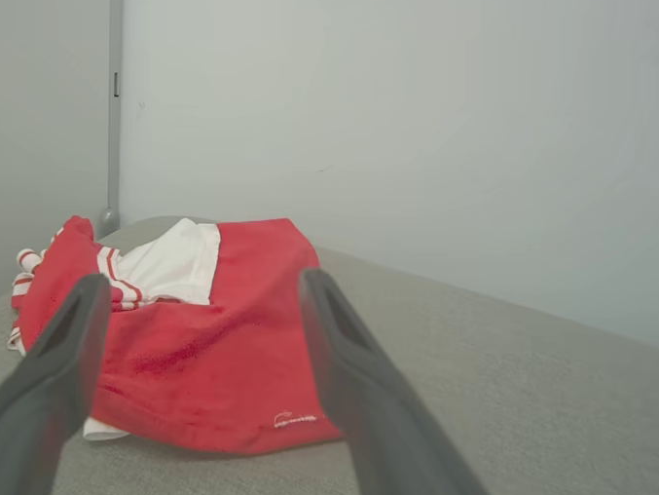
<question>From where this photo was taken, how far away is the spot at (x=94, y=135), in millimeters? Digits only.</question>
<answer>675</answer>
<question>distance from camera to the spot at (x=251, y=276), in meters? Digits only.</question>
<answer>0.375</answer>
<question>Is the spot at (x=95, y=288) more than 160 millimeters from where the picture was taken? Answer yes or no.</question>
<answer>no</answer>
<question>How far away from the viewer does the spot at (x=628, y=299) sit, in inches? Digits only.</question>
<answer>26.3</answer>
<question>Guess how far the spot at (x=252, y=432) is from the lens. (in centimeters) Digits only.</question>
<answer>25.7</answer>
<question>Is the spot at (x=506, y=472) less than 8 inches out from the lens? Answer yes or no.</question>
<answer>no</answer>
